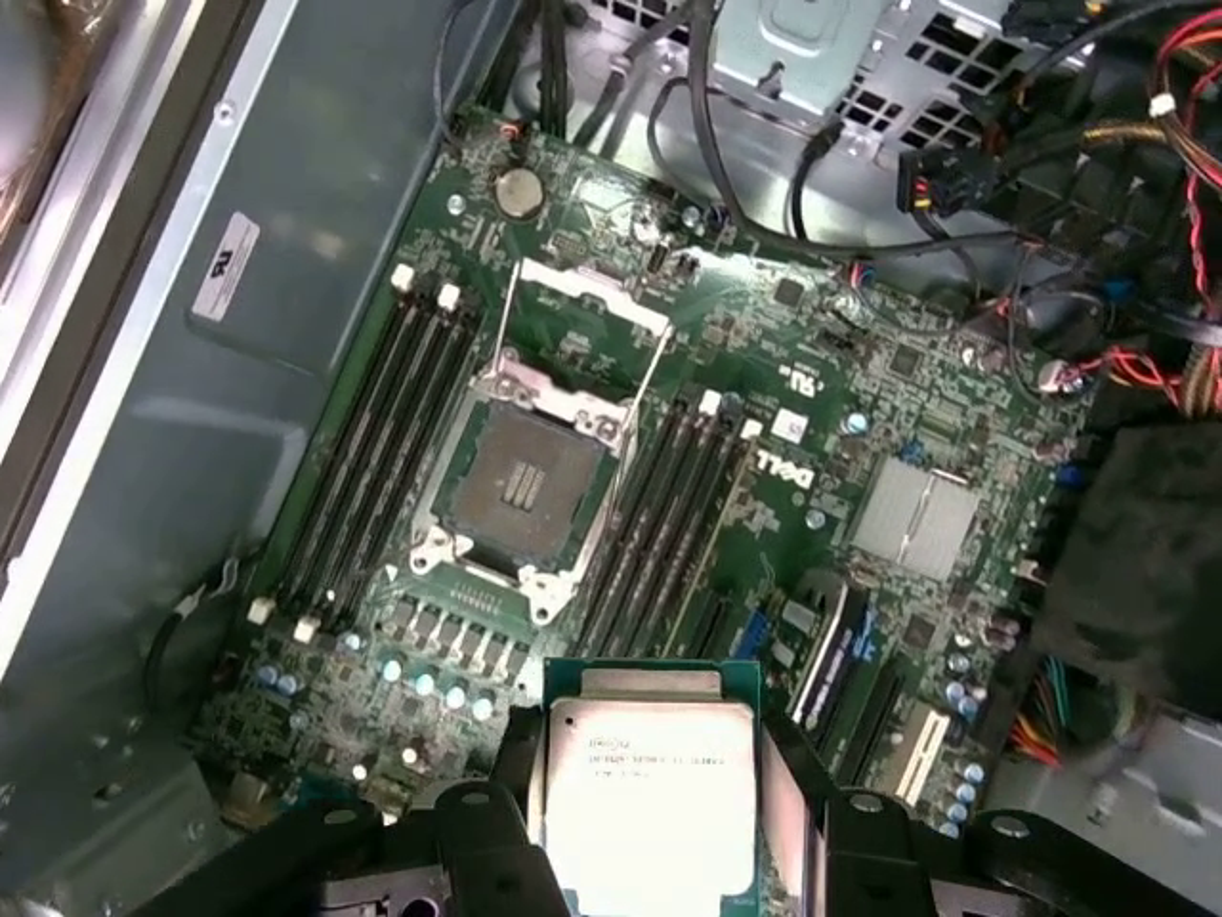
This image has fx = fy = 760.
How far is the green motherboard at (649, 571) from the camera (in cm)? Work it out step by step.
True span ~ 30.5 cm
Edges: (317, 430), (979, 712)
Apparent span = sqrt((979 - 317)**2 + (712 - 430)**2) = 720 px
Distance from the camera = focal length * true span / apparent span = 760 * 30.5 / 720 = 32.2 cm
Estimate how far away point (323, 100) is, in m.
0.218
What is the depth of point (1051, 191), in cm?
25.5
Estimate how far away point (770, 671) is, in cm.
28.4
